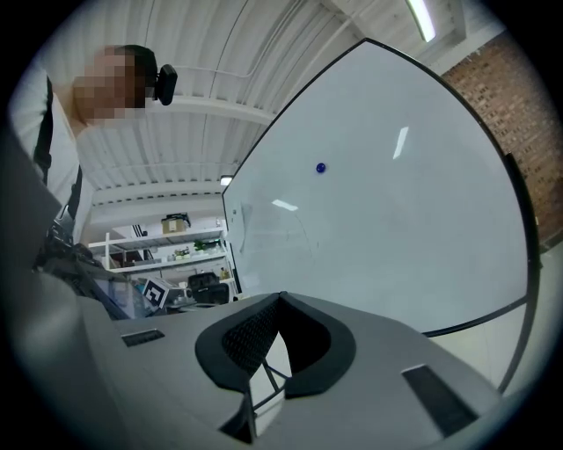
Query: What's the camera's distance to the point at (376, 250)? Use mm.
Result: That's 301 millimeters.
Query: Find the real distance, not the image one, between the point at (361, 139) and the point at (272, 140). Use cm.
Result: Roughly 41.2 centimeters in a straight line.
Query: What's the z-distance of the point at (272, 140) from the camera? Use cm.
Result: 57.3 centimeters from the camera.
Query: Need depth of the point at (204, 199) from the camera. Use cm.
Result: It's about 301.1 centimeters away.
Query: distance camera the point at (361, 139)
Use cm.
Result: 30.5 centimeters or so.
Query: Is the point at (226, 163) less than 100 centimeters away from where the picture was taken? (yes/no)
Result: No
